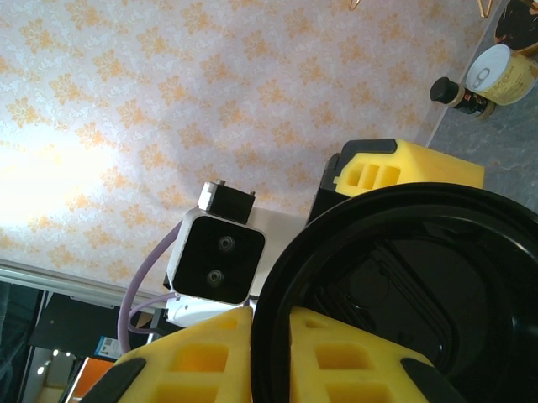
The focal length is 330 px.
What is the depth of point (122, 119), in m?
0.648
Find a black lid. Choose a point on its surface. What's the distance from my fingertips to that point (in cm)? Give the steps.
Where the fingertips would meet: at (273, 322), depth ≈ 9.3 cm
Black lid: at (443, 91), depth ≈ 53.8 cm
Ahead = object depth - fingertip depth = 53.8 - 9.3 = 44.5 cm
Right of the fingertips ≈ 28.2 cm
Down from the fingertips ≈ -21.2 cm
Total distance = √(ahead² + right² + down²) = √(44.5² + 28.2² + (-21.2)²) = 56.8 cm
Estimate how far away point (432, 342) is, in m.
0.100
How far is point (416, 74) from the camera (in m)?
0.717
